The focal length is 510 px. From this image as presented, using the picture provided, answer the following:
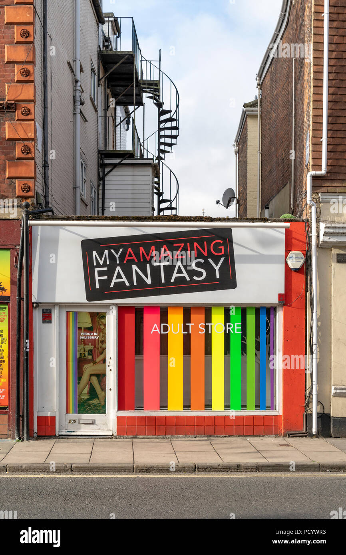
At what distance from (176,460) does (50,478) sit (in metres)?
2.07

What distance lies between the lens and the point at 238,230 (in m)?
10.3

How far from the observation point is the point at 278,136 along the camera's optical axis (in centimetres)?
1516

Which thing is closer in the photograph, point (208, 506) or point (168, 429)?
point (208, 506)

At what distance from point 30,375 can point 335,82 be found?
27.7 feet

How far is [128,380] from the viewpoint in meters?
10.3

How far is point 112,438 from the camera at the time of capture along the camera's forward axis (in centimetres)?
1007

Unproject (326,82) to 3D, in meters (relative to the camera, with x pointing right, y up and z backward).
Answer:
(3.06, 3.88, -10.09)

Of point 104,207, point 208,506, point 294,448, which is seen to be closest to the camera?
point 208,506

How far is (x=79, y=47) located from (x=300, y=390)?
446 inches

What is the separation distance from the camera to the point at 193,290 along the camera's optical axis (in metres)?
10.3

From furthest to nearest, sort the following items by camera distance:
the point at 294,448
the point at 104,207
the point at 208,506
1. the point at 104,207
2. the point at 294,448
3. the point at 208,506

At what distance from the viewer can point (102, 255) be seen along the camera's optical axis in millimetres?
10164

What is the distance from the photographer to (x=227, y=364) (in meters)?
10.4

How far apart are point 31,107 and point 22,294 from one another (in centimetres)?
368

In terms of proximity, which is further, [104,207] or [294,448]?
[104,207]

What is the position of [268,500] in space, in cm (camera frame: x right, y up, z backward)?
(131, -305, -692)

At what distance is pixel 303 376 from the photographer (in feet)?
33.8

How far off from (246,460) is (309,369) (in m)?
2.62

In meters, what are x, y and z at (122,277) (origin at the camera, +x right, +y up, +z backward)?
(-1.01, 0.00, -10.23)

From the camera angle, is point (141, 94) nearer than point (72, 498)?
No

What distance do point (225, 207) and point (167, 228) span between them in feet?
17.9

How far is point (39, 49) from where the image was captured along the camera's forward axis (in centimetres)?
1060
